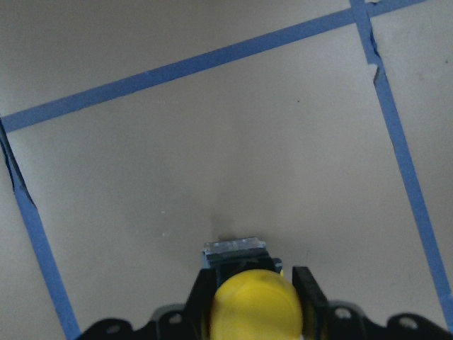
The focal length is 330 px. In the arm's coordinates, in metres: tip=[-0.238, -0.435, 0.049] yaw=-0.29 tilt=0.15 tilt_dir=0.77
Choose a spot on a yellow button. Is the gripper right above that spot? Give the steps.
Yellow button: at (255, 304)
Where the gripper would land: (252, 288)
Error right in the picture ~ -0.003 m
Error up in the picture ~ 0.002 m
Picture right, in the arm's axes = (cos(yaw), sin(yaw)) = (cos(-0.29), sin(-0.29)) = (0.958, -0.286)
Picture up, in the arm's axes = (-sin(yaw), cos(yaw)) = (0.286, 0.958)
Move = error right * picture right + error up * picture up = -0.003 * (0.958, -0.286) + 0.002 * (0.286, 0.958) = (-0.002, 0.003) m
Goal = tip + move = (-0.238, -0.435) + (-0.002, 0.003) = (-0.240, -0.432) m
Length of the move = sqrt((-0.002)**2 + 0.003**2) = 0.004 m
Lined up (within 0.02 m)? 0.004 < 0.02, so yes
